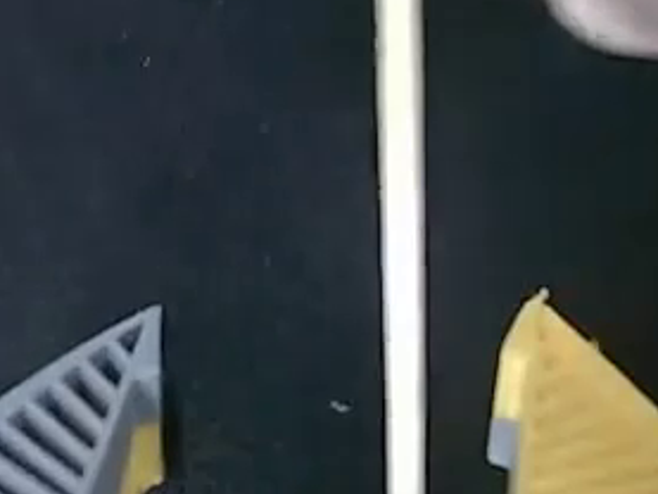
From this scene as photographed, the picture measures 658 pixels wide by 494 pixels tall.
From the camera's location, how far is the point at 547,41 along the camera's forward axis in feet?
0.59

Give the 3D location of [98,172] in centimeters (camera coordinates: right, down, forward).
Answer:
(-3.8, -1.2, 17.5)

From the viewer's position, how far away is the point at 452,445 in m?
0.20

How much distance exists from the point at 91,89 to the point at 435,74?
0.06 meters

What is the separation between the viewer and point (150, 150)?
0.17 metres

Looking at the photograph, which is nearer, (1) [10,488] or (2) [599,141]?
(1) [10,488]

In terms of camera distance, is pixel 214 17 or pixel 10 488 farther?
pixel 214 17

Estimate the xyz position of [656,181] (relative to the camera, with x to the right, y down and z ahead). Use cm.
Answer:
(5.5, -1.1, 18.9)

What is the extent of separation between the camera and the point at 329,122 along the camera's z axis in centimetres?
17.8

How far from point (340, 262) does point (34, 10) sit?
0.07 metres

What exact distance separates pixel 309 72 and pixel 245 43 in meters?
0.01

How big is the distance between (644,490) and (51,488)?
54mm

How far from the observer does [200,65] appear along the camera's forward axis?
17.2cm

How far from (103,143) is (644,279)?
0.314 feet

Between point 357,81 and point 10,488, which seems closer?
point 10,488

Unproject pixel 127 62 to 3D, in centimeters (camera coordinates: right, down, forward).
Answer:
(-3.2, -3.0, 17.0)

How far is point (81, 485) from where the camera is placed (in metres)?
0.10

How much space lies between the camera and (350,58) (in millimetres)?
175

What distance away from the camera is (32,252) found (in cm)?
17.7

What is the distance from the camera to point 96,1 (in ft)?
0.55

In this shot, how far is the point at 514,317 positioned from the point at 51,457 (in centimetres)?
10.6
